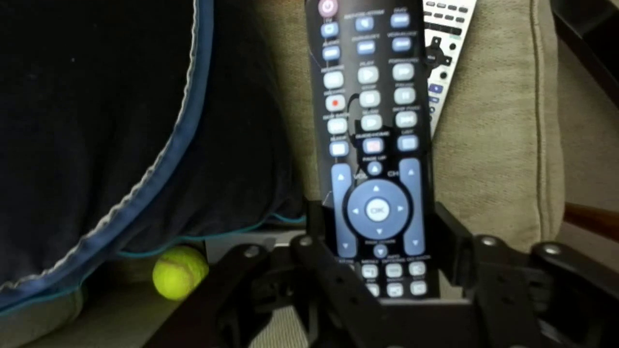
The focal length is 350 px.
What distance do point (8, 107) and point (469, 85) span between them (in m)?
0.368

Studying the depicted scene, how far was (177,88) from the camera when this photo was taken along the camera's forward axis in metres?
0.245

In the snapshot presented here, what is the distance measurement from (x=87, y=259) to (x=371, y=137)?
0.734 feet

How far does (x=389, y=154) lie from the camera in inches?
5.70

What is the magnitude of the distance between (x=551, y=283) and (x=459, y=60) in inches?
11.73

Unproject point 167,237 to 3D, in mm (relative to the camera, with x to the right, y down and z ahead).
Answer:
(-115, 48, 283)

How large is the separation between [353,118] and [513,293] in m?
0.084

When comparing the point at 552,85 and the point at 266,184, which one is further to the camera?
the point at 552,85

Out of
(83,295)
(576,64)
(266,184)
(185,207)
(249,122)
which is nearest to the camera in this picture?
(185,207)

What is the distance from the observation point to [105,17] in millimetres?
216

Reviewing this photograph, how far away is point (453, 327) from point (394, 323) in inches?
0.79

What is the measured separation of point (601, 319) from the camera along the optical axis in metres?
0.098

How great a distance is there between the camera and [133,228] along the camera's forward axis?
0.254 meters

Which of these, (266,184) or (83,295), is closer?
(266,184)

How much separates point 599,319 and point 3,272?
0.286 meters

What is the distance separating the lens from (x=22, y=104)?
0.191 m

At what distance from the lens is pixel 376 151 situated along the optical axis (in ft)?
0.475

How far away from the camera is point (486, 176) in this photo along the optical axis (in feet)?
1.200

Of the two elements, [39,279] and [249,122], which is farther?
[249,122]

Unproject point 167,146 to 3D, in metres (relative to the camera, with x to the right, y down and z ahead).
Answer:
(-0.099, -0.020, 0.242)

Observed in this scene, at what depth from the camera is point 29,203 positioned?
20.4cm

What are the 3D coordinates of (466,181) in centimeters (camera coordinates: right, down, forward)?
(16.1, 0.6, 36.9)

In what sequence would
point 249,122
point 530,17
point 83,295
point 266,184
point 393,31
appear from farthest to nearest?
1. point 83,295
2. point 530,17
3. point 266,184
4. point 249,122
5. point 393,31
